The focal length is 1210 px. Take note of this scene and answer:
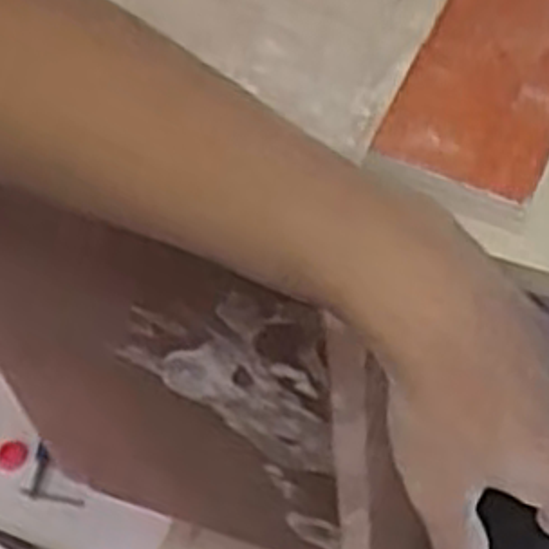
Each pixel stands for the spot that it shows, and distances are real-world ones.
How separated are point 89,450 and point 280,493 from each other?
131 mm

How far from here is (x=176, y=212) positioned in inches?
16.80

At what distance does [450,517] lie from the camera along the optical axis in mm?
461

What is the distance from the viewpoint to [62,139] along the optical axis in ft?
1.403

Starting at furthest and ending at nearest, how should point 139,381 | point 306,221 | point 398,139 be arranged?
point 139,381 → point 398,139 → point 306,221

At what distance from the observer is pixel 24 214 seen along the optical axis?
1.797 ft

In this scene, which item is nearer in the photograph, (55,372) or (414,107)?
(414,107)

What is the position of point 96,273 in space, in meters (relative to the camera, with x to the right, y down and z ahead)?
(-0.082, -0.001, 0.575)

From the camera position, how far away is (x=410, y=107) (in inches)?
18.00

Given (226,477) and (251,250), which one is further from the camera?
(226,477)

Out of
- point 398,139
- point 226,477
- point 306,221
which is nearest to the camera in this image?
point 306,221

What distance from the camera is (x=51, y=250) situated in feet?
1.873

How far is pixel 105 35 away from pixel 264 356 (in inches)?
8.56

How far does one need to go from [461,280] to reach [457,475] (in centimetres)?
7.8

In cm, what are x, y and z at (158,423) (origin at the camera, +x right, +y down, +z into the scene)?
(-6.5, 8.4, 71.4)

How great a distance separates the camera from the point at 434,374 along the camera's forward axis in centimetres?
41.8

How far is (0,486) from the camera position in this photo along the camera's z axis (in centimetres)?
161.4

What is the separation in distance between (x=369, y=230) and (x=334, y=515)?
1.302ft

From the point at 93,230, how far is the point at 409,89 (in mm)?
160

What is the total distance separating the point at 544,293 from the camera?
45.5cm

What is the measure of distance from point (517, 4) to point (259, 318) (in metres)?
0.185

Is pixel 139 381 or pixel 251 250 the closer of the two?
pixel 251 250

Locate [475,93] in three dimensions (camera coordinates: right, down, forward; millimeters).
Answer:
(77, -69, 457)
